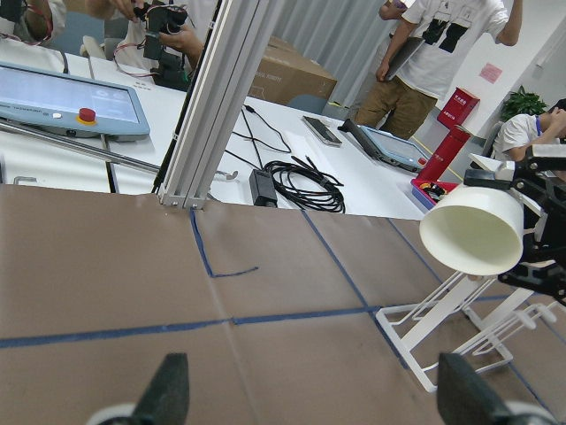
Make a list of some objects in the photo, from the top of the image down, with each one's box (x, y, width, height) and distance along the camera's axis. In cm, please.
teach pendant tablet: [0, 62, 149, 79], 79.2 cm
red cylinder: [79, 108, 17, 15], 76.9 cm
smartphone: [302, 116, 40, 31], 139.0 cm
red cylinder: [417, 125, 54, 57], 132.0 cm
black cable coil: [263, 156, 83, 57], 101.5 cm
black power adapter: [249, 169, 28, 38], 87.1 cm
red box: [411, 179, 47, 31], 127.7 cm

